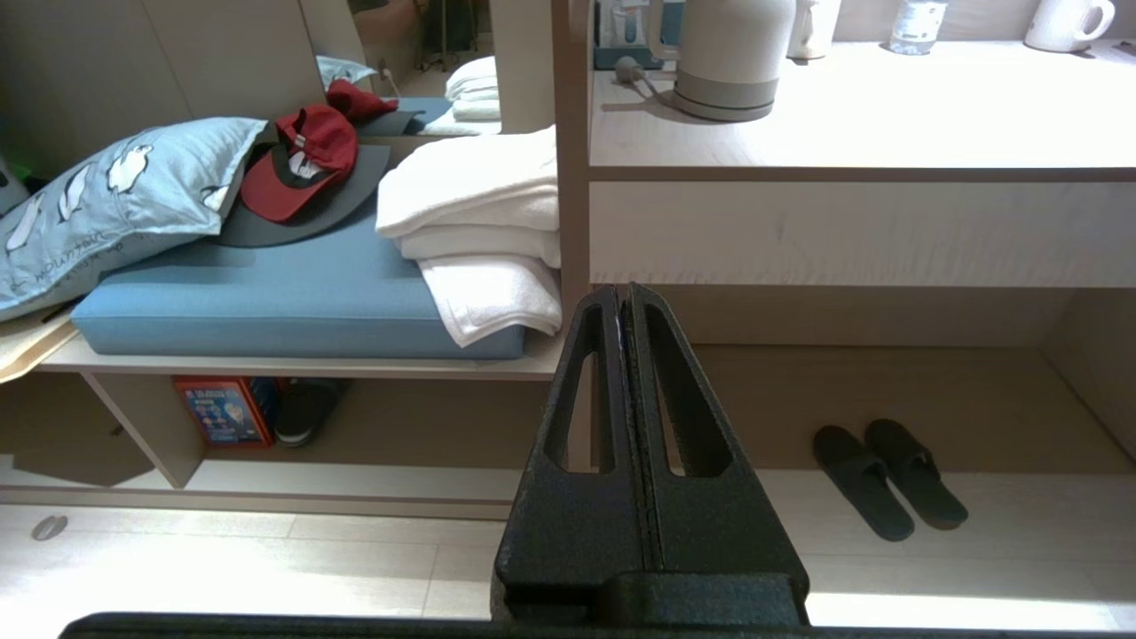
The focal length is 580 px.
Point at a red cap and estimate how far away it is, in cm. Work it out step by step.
Position in the image: (305, 165)
Endpoints: (242, 198), (349, 122)
Size in pixels = √((349 - 242)² + (198 - 122)²) = 131 px
True size ≈ 23.9 cm
Distance from the camera = focal length · true size / size in pixels = 580 · 23.9 / 131 = 105.8 cm
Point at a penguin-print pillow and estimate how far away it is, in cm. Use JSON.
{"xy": [136, 198], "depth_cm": 89.3}
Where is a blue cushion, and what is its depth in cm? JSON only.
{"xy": [321, 295], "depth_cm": 89.9}
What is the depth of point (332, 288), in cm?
90.9
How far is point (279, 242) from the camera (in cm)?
99.4
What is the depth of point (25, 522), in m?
1.195
